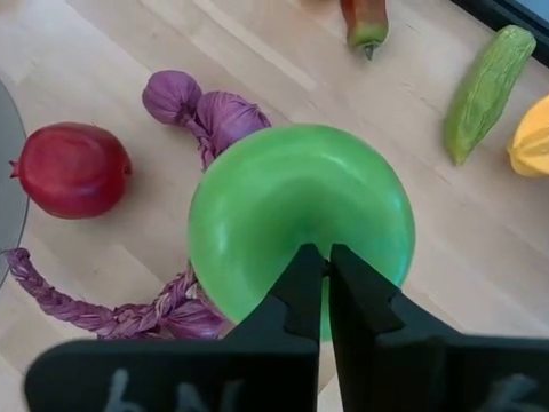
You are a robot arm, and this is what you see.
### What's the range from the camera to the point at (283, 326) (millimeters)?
62 mm

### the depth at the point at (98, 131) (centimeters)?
30.1 cm

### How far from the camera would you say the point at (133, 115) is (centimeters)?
35.5 cm

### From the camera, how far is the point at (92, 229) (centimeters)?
34.0 cm

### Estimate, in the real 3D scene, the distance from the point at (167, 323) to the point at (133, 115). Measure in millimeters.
201 mm

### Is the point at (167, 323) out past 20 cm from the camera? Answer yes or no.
yes

